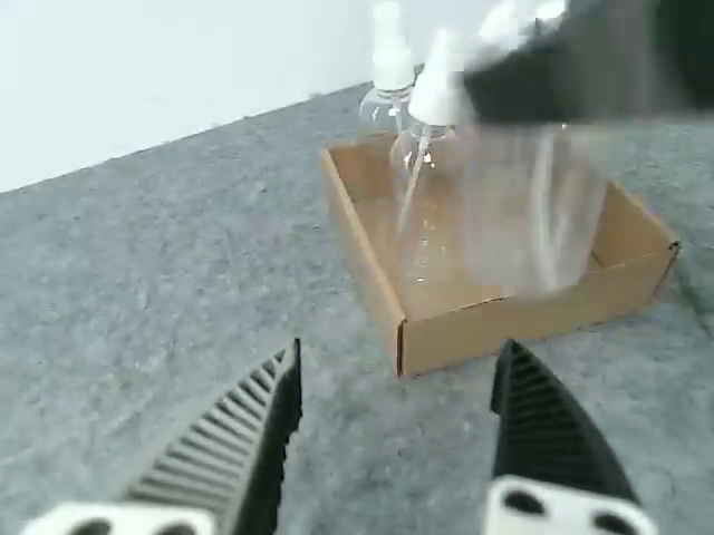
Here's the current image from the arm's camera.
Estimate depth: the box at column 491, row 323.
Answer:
27.6cm from the camera.
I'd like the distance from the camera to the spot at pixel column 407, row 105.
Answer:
Maybe 30.9cm.
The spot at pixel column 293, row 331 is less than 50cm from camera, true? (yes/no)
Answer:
Yes.
